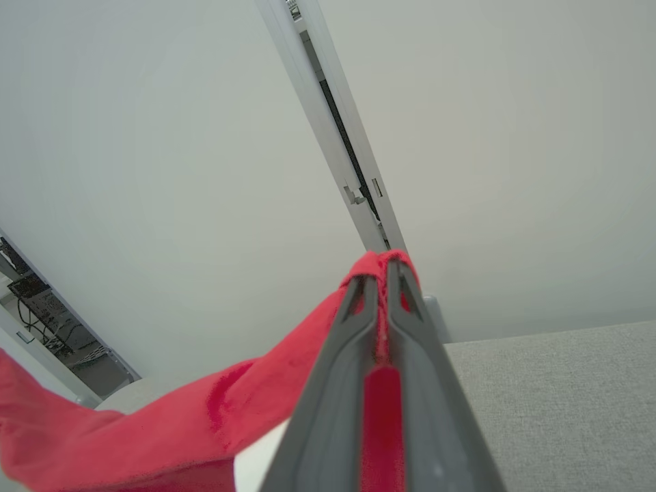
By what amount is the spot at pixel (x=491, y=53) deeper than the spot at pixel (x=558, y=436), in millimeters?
The spot at pixel (x=491, y=53) sits deeper in the scene than the spot at pixel (x=558, y=436), by 188mm.

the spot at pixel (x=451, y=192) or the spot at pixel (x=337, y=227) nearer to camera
Of the spot at pixel (x=451, y=192) and the spot at pixel (x=337, y=227), the lower depth value goes to the spot at pixel (x=451, y=192).

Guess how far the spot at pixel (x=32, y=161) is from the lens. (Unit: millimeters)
From the lens, the spot at pixel (x=32, y=161) is about 815mm away.

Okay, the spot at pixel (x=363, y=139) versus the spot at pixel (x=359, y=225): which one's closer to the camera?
The spot at pixel (x=363, y=139) and the spot at pixel (x=359, y=225) differ in depth, and the closer of them is the spot at pixel (x=363, y=139).

